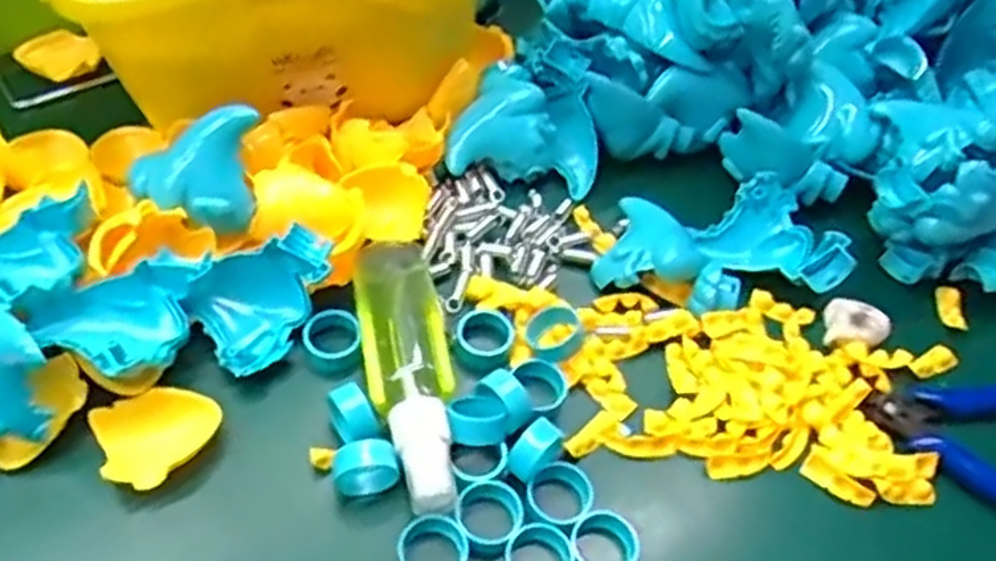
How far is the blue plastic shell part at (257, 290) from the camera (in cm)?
36.8
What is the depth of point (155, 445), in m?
0.327
